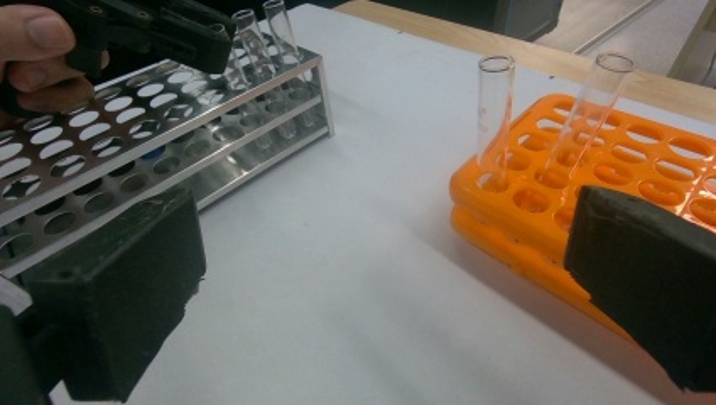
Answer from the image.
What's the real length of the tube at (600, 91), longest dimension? 7.1 centimeters.
